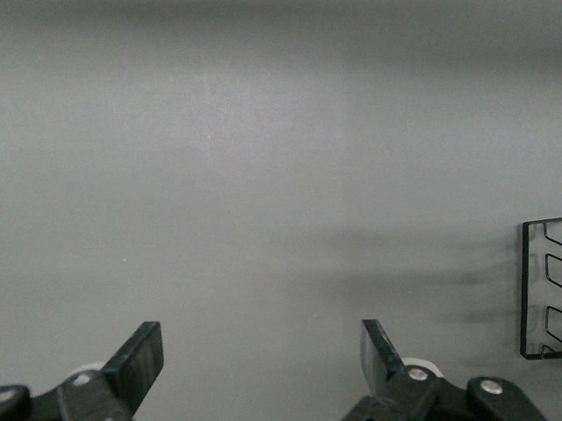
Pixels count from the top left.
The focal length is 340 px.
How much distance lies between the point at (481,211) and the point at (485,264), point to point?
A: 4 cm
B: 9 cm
B
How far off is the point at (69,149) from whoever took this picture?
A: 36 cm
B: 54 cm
B
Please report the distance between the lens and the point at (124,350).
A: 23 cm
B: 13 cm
B
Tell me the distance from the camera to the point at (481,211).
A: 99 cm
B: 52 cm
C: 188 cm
B
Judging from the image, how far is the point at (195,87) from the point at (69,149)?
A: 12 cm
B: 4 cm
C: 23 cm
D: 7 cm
C
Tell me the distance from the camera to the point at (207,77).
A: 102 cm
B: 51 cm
B
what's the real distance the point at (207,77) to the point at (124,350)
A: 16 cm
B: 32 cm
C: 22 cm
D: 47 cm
D
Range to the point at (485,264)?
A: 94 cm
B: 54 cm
B
